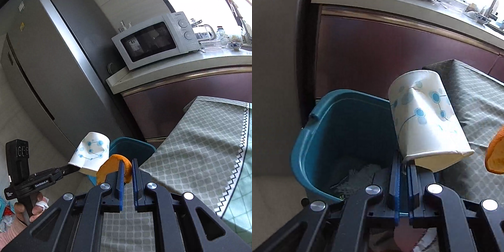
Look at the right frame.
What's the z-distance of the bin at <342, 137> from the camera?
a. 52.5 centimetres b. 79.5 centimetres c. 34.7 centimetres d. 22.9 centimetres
c
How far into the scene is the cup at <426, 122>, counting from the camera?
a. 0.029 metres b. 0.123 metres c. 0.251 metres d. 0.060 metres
b
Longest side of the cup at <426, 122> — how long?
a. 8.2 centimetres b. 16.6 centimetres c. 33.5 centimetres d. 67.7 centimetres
a
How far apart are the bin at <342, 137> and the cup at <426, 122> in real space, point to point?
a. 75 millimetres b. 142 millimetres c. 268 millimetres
c
